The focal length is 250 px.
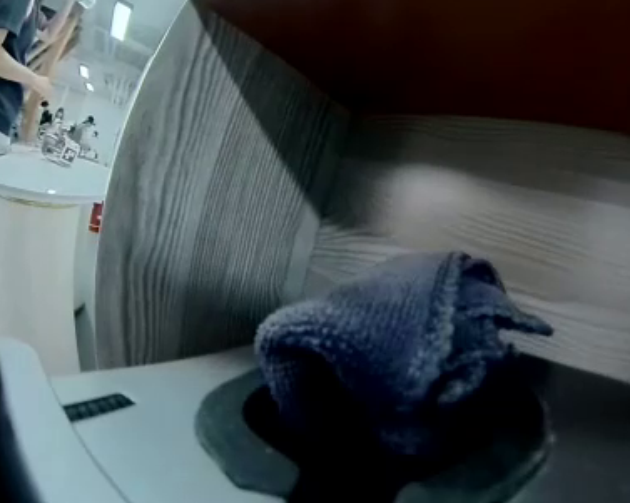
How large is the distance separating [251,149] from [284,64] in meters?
0.06

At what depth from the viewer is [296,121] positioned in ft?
0.49

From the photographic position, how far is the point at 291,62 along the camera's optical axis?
127 millimetres

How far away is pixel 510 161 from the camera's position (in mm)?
100

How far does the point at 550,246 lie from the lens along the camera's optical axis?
0.287 feet

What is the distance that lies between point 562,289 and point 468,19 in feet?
0.41

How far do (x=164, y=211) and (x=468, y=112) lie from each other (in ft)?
0.57

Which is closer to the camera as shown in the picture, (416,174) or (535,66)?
(535,66)

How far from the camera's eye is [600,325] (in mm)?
70

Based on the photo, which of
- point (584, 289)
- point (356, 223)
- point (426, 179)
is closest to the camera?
point (584, 289)

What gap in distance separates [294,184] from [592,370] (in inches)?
7.87

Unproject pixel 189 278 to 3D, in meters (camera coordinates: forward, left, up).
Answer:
(0.142, 0.070, -0.016)

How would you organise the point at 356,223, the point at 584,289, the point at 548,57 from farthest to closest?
the point at 356,223 → the point at 584,289 → the point at 548,57

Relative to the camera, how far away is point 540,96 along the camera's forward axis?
2.71 inches

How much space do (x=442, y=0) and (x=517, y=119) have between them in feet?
0.28

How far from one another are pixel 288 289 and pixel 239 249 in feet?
0.17

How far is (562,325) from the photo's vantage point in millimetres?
83

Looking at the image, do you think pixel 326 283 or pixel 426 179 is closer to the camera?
pixel 426 179

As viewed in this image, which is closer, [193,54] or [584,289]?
[584,289]

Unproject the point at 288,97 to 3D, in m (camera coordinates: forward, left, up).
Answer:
(0.139, 0.020, 0.092)

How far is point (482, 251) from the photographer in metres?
0.11

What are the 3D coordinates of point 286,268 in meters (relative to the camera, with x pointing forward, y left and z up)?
(0.187, 0.020, -0.012)

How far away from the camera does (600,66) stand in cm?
3.5
